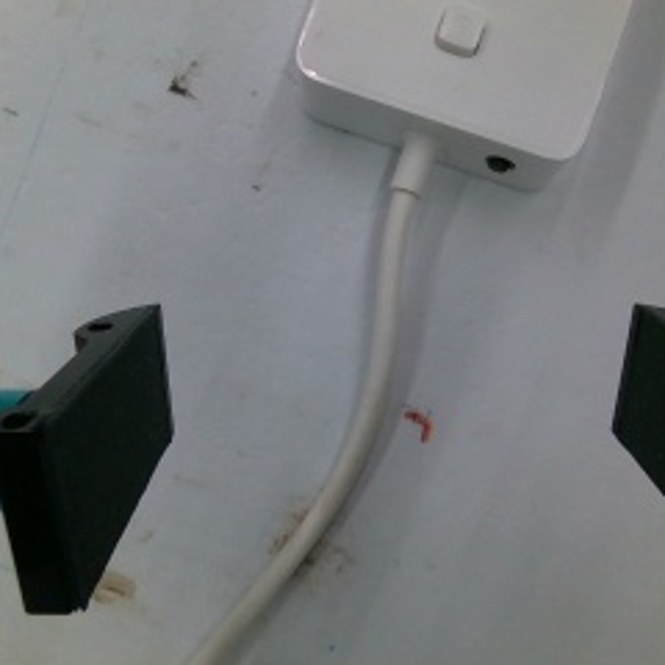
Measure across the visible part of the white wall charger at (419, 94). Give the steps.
Real size ≈ 8.4 cm
Endpoints: (306, 94), (599, 94)
Size in the image = 599 − 306 = 293 px
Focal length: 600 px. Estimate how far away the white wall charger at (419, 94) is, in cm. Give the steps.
Depth = focal length × real size / size in the image = 600 × 8.4 / 293 = 17.2 cm
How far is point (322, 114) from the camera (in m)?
0.191
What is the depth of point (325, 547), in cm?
19.3
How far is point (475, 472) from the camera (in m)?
0.192
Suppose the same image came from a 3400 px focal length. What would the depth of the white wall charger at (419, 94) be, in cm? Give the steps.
Depth = focal length × real size / size in the image = 3400 × 8.4 / 293 = 97.5 cm
